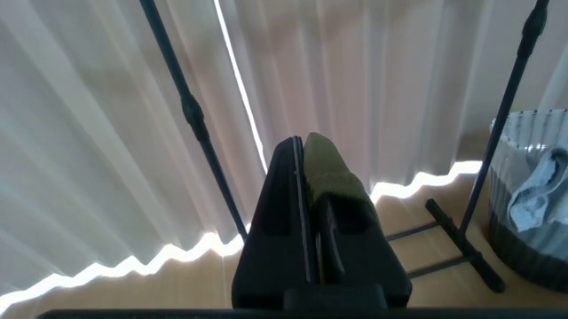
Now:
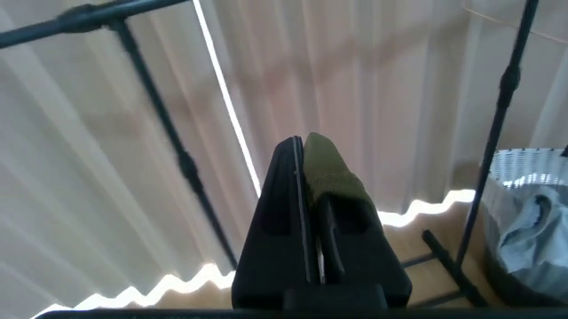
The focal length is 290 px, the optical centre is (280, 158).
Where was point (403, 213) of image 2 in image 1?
[407, 184]
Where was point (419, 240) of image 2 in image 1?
[423, 209]
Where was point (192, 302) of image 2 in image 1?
[192, 271]
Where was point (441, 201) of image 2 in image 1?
[446, 173]
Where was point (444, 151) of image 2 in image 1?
[451, 118]
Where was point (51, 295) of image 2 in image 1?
[50, 263]
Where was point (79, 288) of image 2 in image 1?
[78, 257]
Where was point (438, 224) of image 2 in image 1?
[443, 195]
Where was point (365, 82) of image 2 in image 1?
[375, 39]
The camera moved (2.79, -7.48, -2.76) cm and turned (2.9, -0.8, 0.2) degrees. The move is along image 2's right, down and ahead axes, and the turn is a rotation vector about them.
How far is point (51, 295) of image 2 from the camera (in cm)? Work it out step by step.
Same point in image 1: (50, 263)
Lens distortion: small
Without the rotation = (50, 263) rotated by (-2.9, 0.8, -0.2) degrees = (52, 279)
Shift in y = 279 - 295 = -16 px
Pixels from centre = 279 - 158 = 121 px
Depth = (focal length * move down - pixels from centre * move ahead) / shift = (290 * (-7.48) - 121 * (-2.76)) / (-16) = (-2169.2 - (-333.96)) / (-16) = -1835.24 / (-16) = 114.7 cm
